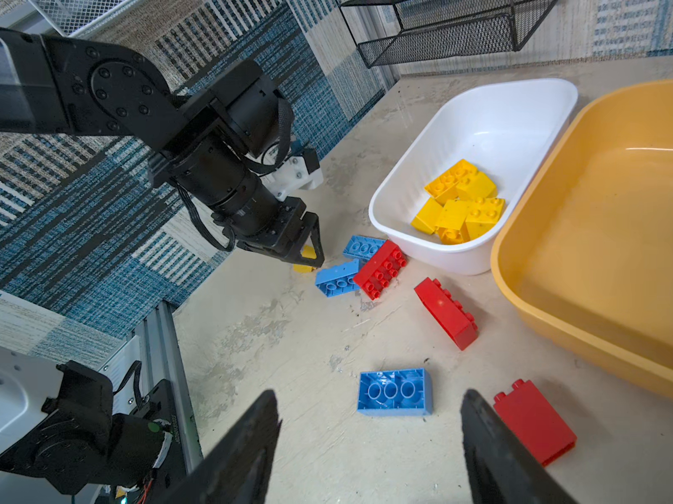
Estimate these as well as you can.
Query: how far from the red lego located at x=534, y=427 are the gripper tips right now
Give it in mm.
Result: 156 millimetres
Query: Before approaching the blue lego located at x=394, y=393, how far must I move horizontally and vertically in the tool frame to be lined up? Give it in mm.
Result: right by 22 millimetres and down by 140 millimetres
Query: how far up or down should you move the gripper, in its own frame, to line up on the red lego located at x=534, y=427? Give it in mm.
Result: down by 95 millimetres
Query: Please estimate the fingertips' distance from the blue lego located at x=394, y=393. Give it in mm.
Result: 184 millimetres
